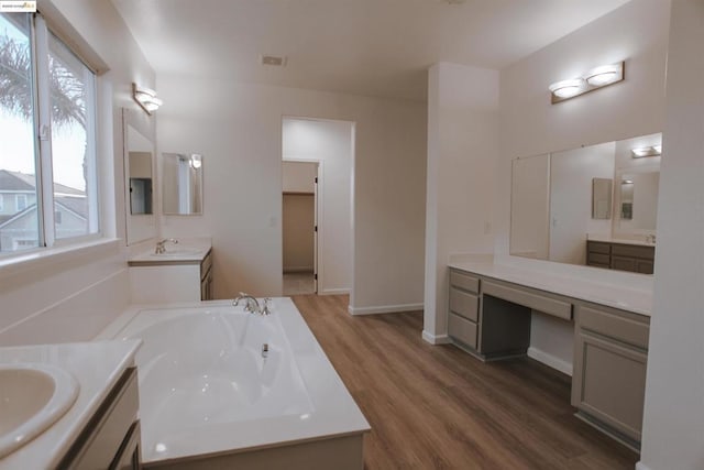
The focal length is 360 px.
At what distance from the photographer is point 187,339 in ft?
8.21

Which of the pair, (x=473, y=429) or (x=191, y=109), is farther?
(x=191, y=109)

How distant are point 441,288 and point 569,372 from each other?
118 centimetres

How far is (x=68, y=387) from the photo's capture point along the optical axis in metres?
0.76

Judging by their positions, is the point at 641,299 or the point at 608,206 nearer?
the point at 641,299

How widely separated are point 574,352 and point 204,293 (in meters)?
2.83

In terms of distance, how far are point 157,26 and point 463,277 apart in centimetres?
318

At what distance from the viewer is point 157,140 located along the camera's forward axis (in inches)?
147

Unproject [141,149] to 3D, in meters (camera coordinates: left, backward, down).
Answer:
(1.79, -3.09, -0.73)

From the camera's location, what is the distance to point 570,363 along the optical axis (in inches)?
111

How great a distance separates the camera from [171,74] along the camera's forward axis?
371cm

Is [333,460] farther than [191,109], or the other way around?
[191,109]

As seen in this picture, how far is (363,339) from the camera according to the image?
359 cm

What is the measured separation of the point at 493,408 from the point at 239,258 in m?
2.88

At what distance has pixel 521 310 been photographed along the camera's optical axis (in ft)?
10.3

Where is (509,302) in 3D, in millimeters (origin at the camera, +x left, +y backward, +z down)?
(-1285, -2957, 546)

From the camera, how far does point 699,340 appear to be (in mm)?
1460

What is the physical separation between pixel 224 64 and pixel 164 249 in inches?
72.6

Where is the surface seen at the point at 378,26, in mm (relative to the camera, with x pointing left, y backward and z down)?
(-202, -2723, -1559)

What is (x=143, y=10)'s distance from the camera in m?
2.52

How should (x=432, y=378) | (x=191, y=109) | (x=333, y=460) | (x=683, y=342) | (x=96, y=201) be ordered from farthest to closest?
(x=191, y=109) > (x=432, y=378) > (x=96, y=201) > (x=683, y=342) > (x=333, y=460)

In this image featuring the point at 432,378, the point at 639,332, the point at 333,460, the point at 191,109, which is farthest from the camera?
the point at 191,109

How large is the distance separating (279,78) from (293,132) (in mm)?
1372
